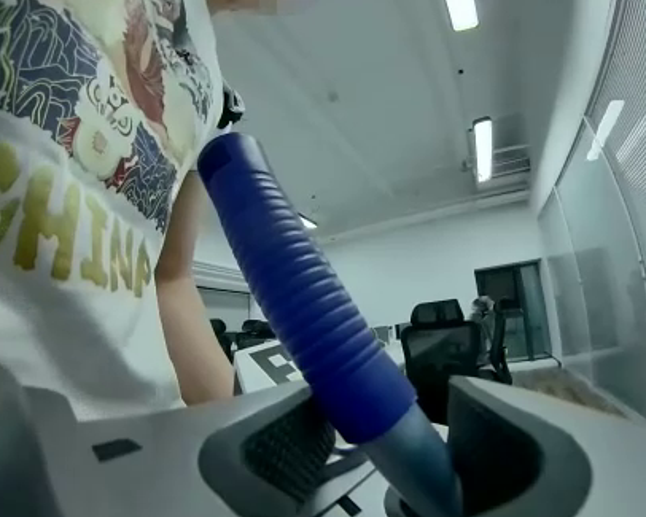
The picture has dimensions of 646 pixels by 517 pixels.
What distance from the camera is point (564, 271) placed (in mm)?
2086

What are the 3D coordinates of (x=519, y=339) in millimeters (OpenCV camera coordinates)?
(3217, 1413, 3016)

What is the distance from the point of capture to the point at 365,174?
11.808 ft

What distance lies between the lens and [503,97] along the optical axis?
2.045 metres

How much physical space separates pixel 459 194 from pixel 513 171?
1094 millimetres

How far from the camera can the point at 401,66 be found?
2.058 metres

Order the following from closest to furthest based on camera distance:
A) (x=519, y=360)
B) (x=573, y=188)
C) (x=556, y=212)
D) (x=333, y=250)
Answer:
(x=573, y=188), (x=556, y=212), (x=519, y=360), (x=333, y=250)

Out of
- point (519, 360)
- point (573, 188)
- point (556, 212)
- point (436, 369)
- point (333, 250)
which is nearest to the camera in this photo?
point (436, 369)

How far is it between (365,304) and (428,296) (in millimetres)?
1268

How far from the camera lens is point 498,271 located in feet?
11.121

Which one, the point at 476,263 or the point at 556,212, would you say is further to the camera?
the point at 476,263

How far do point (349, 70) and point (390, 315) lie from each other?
3.866m

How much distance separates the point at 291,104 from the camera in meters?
2.678

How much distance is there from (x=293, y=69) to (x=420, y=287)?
12.464ft

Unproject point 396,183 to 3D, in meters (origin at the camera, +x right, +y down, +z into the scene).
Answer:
(1.210, -1.285, 3.819)

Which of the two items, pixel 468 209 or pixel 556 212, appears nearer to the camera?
pixel 556 212

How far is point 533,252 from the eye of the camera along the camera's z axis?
2.992m

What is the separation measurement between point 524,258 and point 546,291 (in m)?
0.697

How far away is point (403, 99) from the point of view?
243.0 centimetres

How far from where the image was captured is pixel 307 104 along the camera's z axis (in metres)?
2.671

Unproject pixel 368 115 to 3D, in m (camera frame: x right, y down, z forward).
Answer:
(0.490, -1.805, 2.724)

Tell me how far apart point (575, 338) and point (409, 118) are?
3.564 m

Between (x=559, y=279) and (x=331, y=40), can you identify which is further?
(x=559, y=279)
